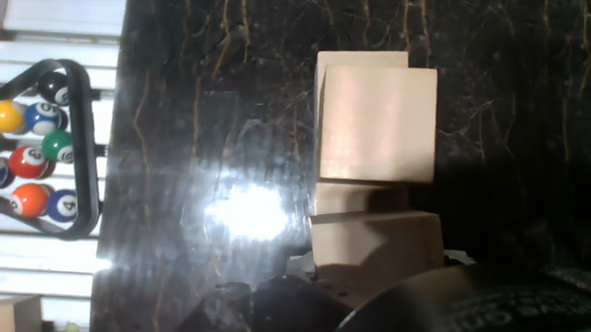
Compared to 1 inch, is the block near (x=380, y=100) wider?
Yep.
Give me the range from the camera to the block near (x=380, y=100). Answer in a sentence.
Its depth is about 8.6 inches.
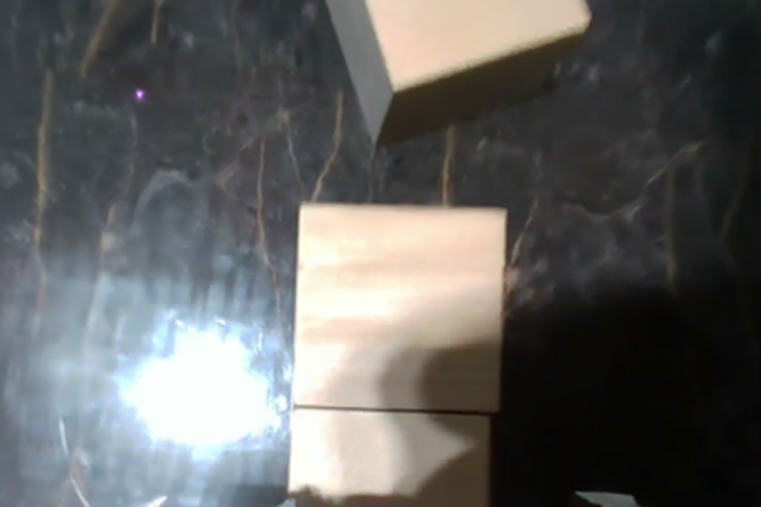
Give me the range from the camera to the block near (x=404, y=264). Answer in a sentence.
Its depth is about 9.5 inches.
